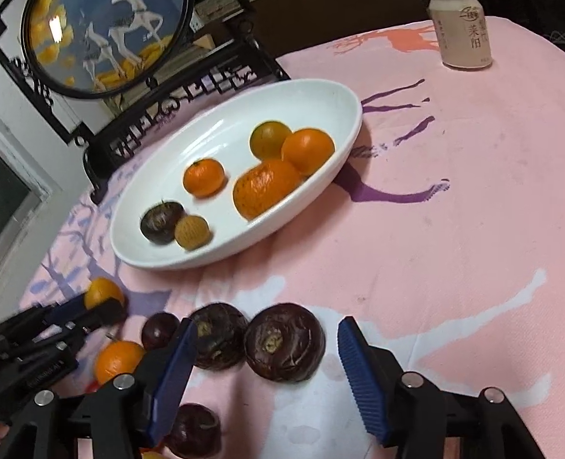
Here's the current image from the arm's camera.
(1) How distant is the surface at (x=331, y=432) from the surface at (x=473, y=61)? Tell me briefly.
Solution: I get 0.358 m.
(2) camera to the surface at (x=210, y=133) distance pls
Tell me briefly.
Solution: Estimated at 0.345 m.
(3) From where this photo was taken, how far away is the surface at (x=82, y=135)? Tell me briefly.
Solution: Maybe 0.436 m.
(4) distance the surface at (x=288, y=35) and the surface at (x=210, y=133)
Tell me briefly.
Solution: ~0.869 m
